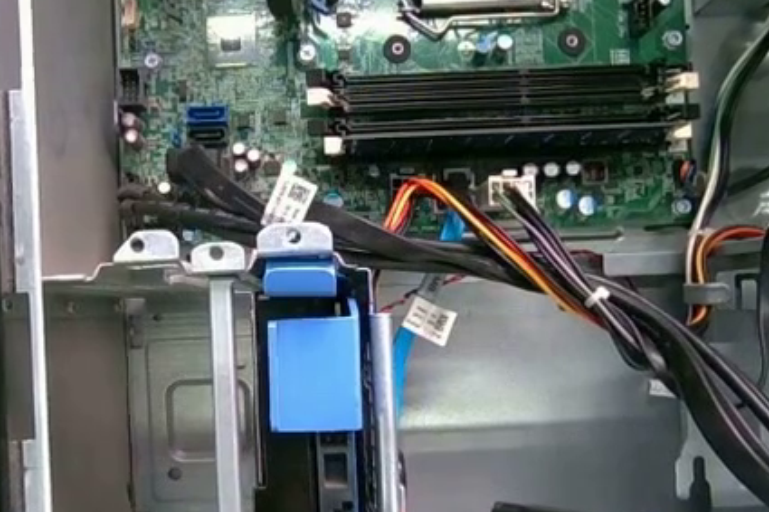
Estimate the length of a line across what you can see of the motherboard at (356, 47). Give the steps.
True size ≈ 24.2 cm
Edge pixels: (120, 47), (686, 47)
Size in pixels = 686 - 120 = 566 px
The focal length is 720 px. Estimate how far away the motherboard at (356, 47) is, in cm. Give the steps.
Distance = focal length × true size / size in pixels = 720 × 24.2 / 566 = 30.8 cm
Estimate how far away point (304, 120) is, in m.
0.304
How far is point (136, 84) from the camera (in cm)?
29.8
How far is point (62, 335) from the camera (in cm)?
23.5
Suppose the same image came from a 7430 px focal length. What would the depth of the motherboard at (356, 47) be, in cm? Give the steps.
Distance = focal length × true size / size in pixels = 7430 × 24.2 / 566 = 317.7 cm
